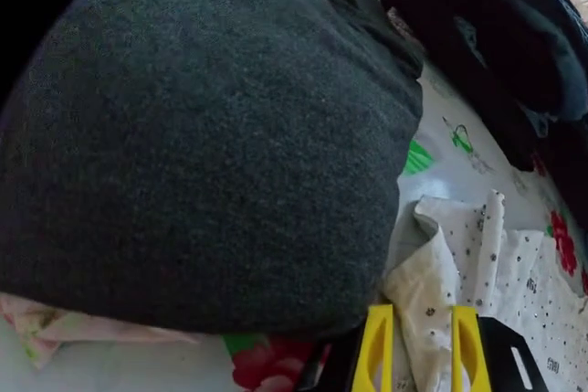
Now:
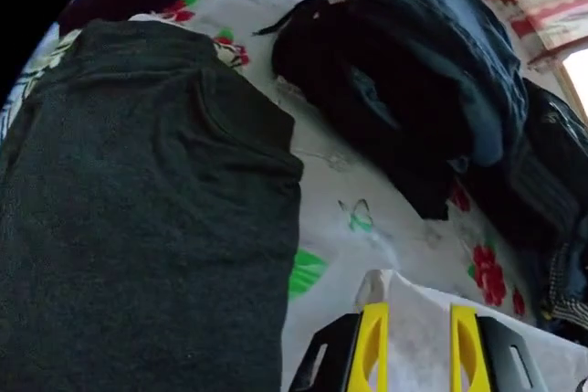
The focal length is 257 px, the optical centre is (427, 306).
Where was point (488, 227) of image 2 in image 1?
[560, 200]
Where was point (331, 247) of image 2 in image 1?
[438, 149]
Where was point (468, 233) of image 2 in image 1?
[546, 196]
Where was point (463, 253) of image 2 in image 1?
[543, 211]
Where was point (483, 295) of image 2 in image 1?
[559, 258]
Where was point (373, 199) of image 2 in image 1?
[471, 129]
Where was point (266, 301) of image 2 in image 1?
[399, 130]
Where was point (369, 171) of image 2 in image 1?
[465, 107]
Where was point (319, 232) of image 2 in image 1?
[428, 132]
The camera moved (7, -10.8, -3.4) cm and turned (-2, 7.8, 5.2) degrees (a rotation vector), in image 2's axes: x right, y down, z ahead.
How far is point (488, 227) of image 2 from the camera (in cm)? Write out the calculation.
Match in image 1: (560, 200)
Lens distortion: too large to triangulate
Estimated depth ≈ 59.7 cm
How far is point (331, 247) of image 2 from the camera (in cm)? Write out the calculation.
Match in image 1: (438, 149)
Lens distortion: too large to triangulate
Estimated depth ≈ 27.1 cm
